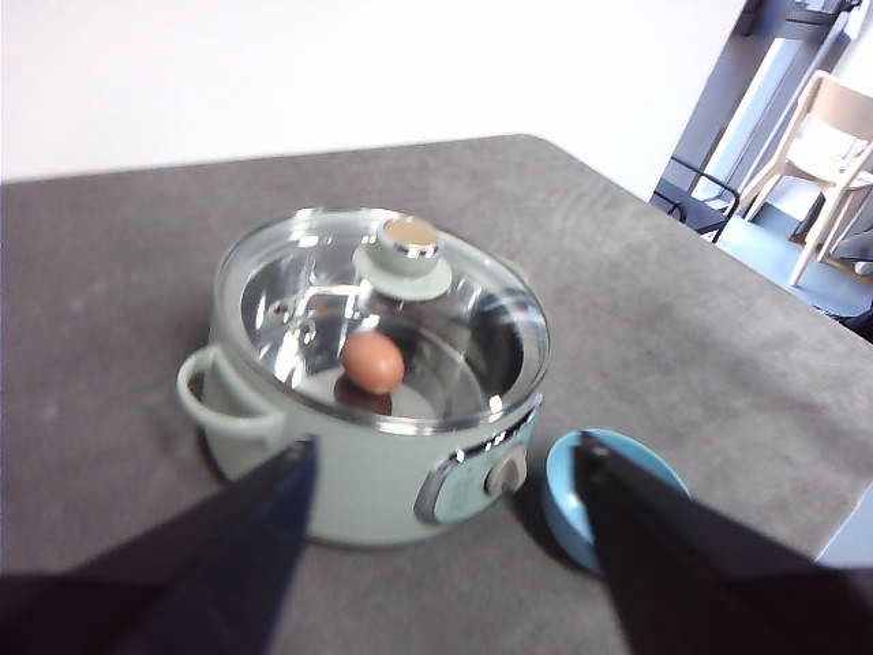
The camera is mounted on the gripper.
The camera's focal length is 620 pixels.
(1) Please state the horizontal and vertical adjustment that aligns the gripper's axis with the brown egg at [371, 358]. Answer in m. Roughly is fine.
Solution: 0.06 m to the left, then 0.12 m down
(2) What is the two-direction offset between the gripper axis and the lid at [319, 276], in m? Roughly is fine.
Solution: 0.10 m to the left, then 0.06 m down
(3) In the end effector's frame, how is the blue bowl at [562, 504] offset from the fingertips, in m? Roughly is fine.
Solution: 0.09 m to the right, then 0.23 m down, then 0.29 m forward
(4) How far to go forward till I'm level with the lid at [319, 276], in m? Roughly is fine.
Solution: 0.36 m
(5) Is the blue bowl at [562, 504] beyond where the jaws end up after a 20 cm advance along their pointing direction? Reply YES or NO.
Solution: YES
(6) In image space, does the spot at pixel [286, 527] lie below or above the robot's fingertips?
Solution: below
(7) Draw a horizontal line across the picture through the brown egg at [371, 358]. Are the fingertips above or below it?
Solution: below
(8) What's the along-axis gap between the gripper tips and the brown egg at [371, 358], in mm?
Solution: 331 mm
